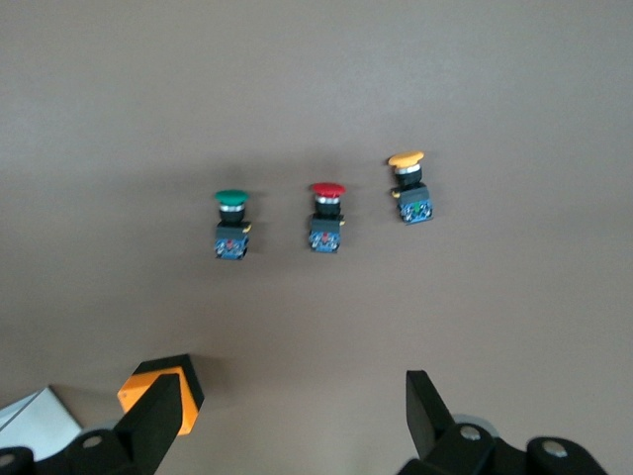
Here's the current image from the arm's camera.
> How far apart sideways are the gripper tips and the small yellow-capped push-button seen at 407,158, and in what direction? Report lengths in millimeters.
right: 111 mm
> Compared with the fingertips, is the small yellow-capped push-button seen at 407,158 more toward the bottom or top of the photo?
top
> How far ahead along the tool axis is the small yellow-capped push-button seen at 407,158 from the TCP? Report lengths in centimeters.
27.1 cm
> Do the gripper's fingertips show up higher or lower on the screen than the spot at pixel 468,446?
higher
